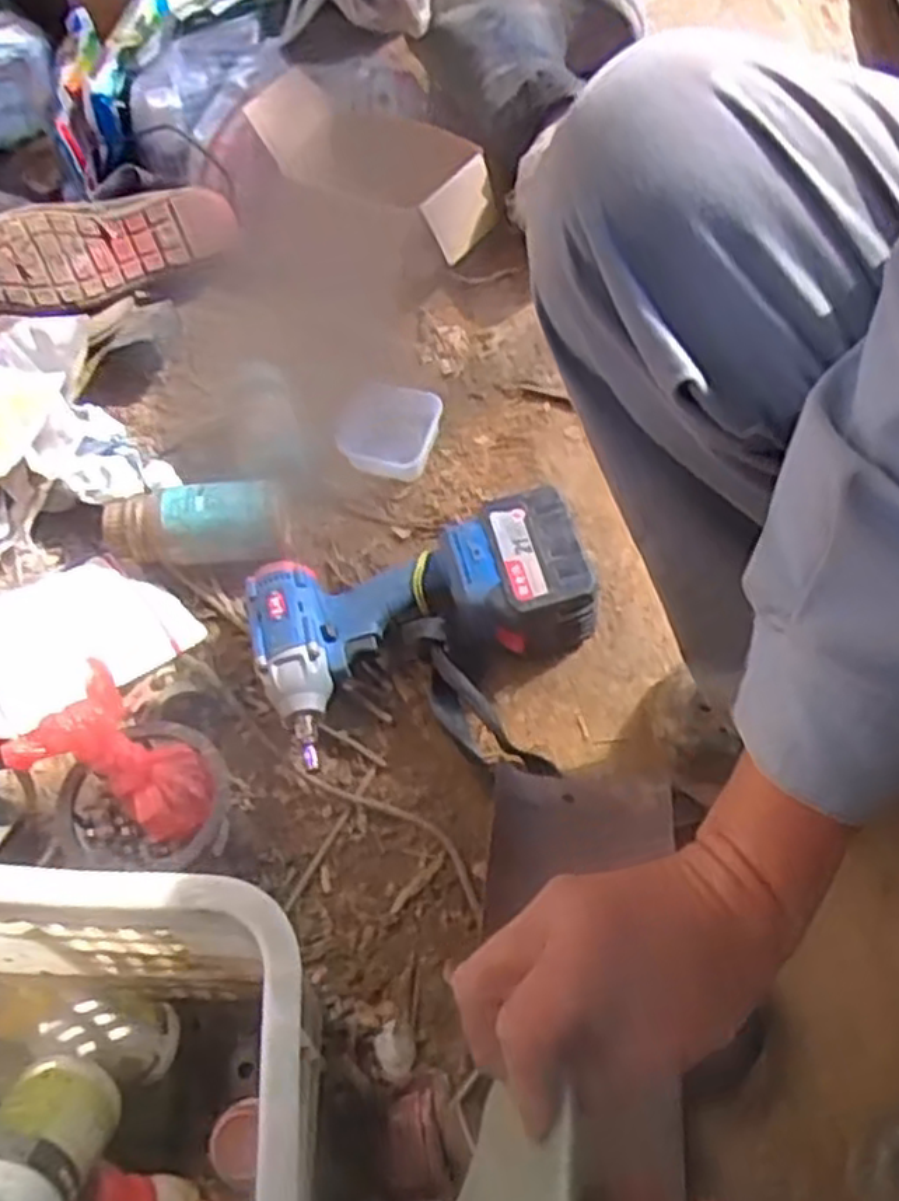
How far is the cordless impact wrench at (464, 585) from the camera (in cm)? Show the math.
Edges: (262, 680), (580, 538)
Physical size across the line of sight ≈ 27.2 cm
Size in pixels = sqrt((580 - 262)^2 + (680 - 538)^2) = 348 px
Focal length ≈ 950 px
Distance from the camera = focal length * physical size / size in pixels = 950 * 27.2 / 348 = 74.3 cm
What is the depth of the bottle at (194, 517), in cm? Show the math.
Edges: (101, 529), (287, 520)
Physical size across the line of sight ≈ 16.0 cm
Size in pixels = sqrt((287 - 101)^2 + (529 - 520)^2) = 186 px
Distance from the camera = focal length * physical size / size in pixels = 950 * 16.0 / 186 = 81.7 cm
